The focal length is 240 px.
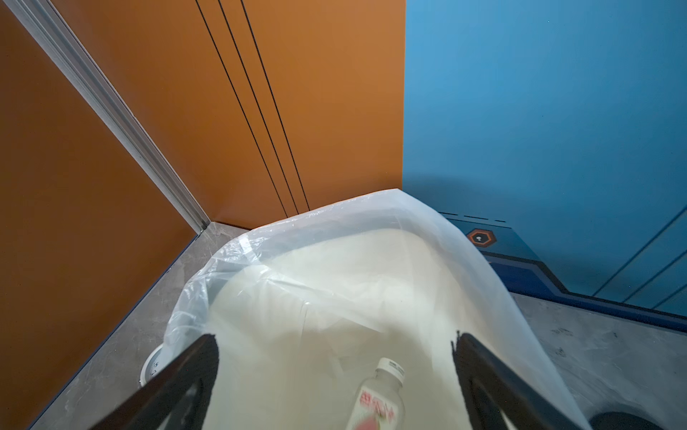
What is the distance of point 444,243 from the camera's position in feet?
0.631

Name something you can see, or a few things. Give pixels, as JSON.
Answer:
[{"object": "blurred clear bottle", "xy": [379, 402]}]

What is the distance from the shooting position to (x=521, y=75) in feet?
0.827

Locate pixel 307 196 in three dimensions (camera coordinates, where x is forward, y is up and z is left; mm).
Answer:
(513, 25, 60)

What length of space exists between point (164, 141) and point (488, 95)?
653 millimetres

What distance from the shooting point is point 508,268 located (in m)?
0.438

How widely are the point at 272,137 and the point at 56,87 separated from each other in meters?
0.429

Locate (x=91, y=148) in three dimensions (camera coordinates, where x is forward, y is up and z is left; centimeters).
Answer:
(51.6, 12.1, 52.2)

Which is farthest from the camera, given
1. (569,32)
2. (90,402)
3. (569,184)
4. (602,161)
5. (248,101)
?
(90,402)

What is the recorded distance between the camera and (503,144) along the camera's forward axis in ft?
0.997

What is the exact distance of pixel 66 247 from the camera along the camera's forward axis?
500mm

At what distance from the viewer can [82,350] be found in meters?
0.546

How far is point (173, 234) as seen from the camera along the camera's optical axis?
70.8 cm

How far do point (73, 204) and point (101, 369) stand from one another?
32.3 cm

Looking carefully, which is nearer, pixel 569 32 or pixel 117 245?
pixel 569 32

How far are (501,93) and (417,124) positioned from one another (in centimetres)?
9.5

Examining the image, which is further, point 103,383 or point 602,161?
point 103,383

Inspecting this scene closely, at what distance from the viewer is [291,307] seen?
298mm
